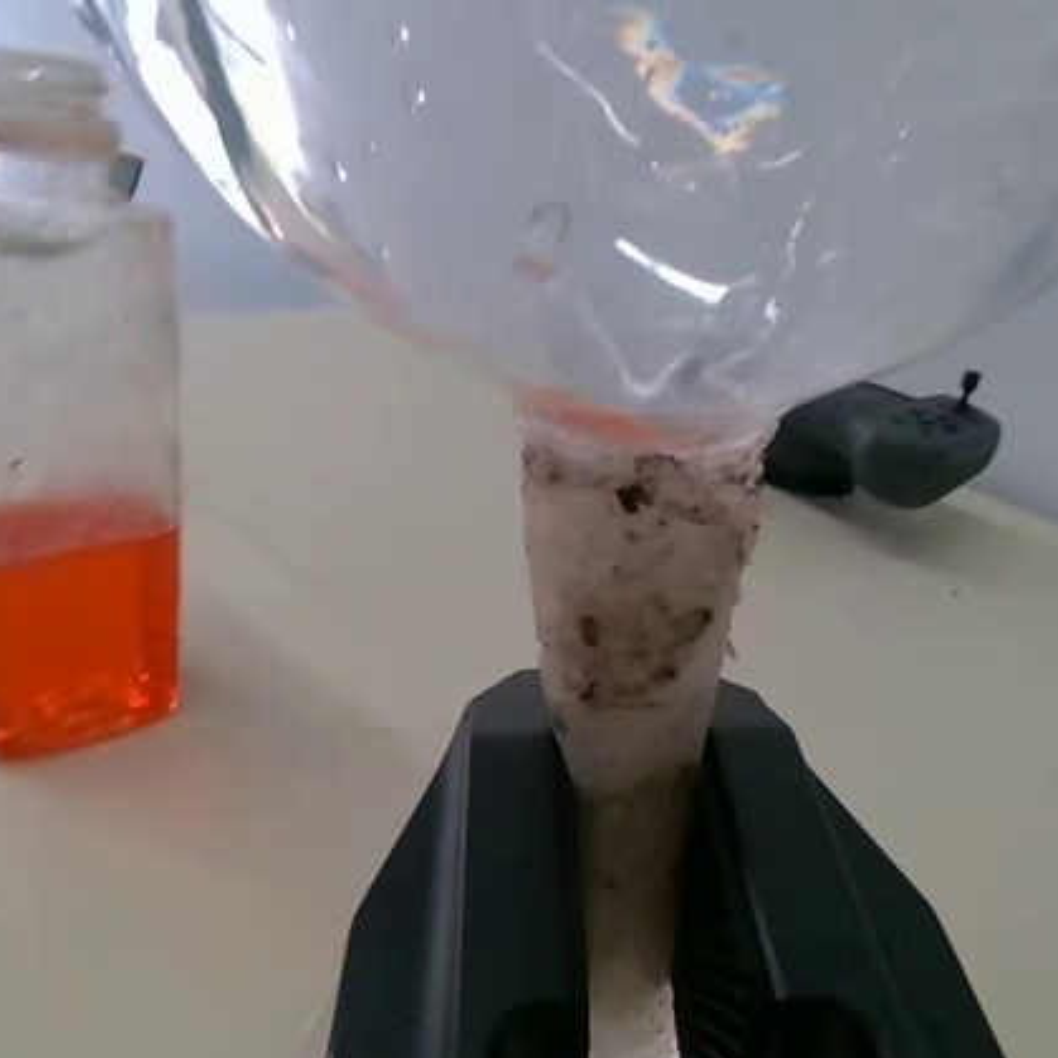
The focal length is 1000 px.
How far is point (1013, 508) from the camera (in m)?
0.533
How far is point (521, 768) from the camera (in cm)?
7.1
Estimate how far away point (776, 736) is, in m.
0.079
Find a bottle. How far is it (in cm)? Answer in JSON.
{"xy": [26, 301], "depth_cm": 20.9}
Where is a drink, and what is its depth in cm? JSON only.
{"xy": [54, 592], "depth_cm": 24.2}
